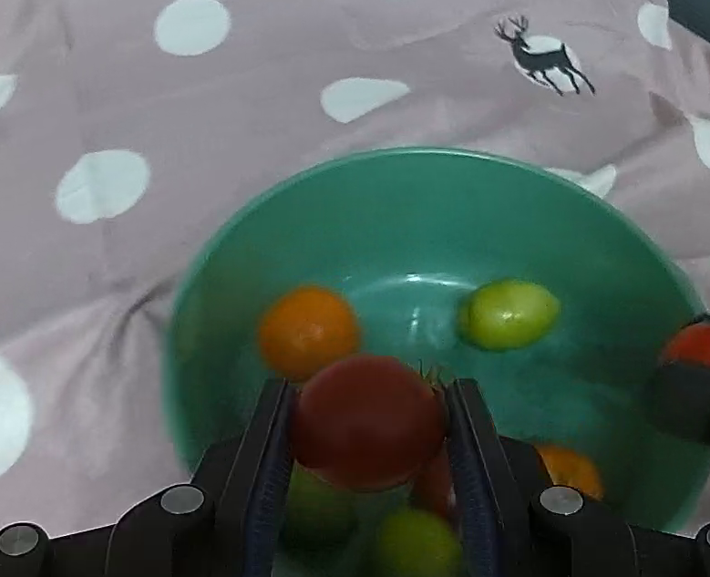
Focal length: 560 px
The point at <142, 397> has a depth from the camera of 0.230 meters.
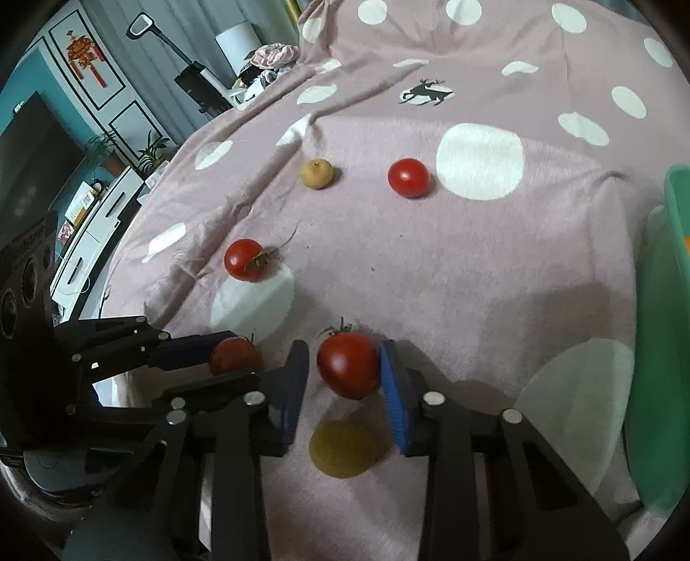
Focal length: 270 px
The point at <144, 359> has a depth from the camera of 0.119 meters.
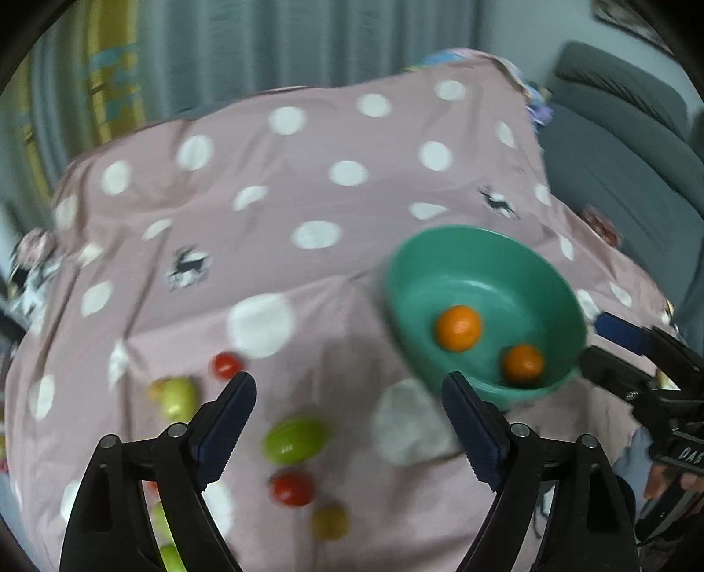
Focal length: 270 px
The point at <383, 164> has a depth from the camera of 0.518 meters.
